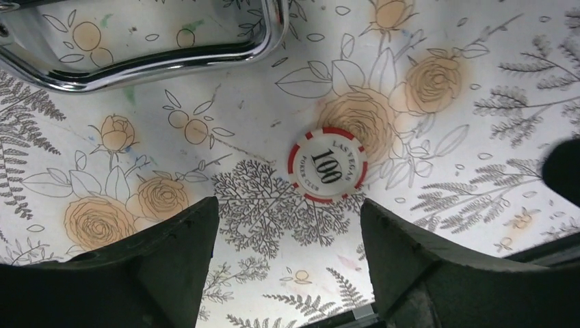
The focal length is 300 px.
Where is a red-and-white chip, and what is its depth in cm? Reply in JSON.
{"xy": [327, 160], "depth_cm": 14.8}
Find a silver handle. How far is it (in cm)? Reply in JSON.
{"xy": [158, 66], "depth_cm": 12.3}
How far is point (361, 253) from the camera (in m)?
0.170
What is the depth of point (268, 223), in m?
0.162
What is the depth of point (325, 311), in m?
0.185
